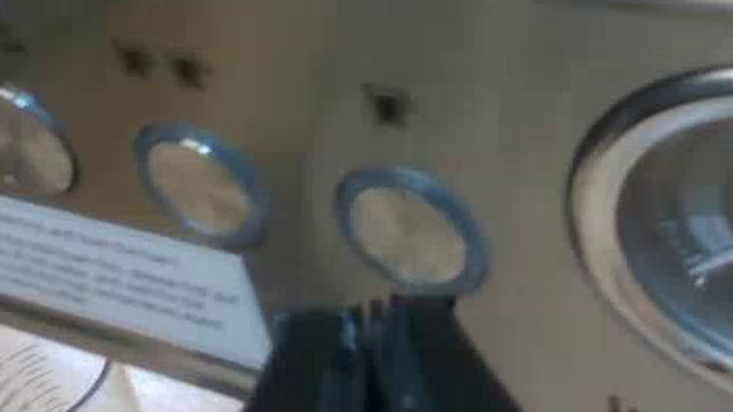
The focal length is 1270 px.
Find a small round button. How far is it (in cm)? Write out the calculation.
Position in the image: (203, 182)
Edge pixels: (135, 145), (262, 216)
Apparent span = √((262 - 135)² + (216 - 145)²) = 145 px
Physical span ≈ 1.9 cm
Depth = focal length × physical span / apparent span = 1270 × 1.9 / 145 = 16.6 cm
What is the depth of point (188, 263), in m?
0.176
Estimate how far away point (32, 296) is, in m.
0.204
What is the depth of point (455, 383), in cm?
9.7
